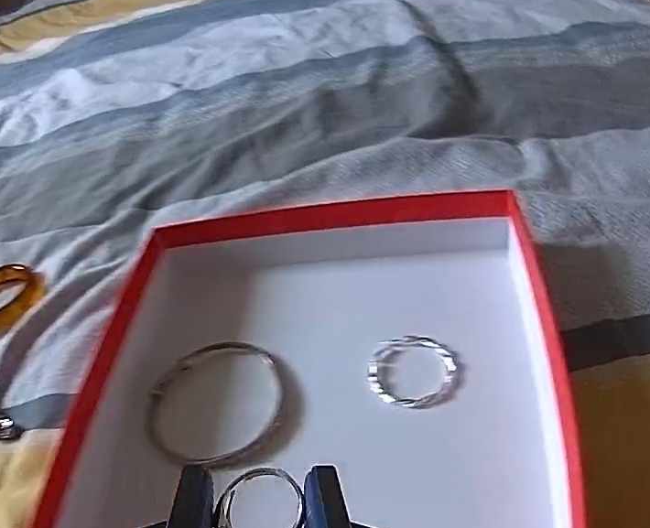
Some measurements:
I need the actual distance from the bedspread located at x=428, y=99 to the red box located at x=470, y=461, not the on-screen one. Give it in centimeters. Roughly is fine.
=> I'd say 33 cm.
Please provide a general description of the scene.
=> An open box with a red rim and a pale interior rests on a rumpled, striped cloth, and it holds ring-shaped items. An amber-coloured ring-shaped object lies on the cloth to the left. Dark gripper fingers are visible at the bottom edge, with another silver-coloured ring between them.
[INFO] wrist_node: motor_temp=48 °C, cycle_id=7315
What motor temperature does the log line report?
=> The log line reports a motor temperature of 48 °C.
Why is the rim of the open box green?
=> The rim of the open box is not green; it is red.
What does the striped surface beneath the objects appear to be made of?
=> The striped surface appears to be made of woven fabric.
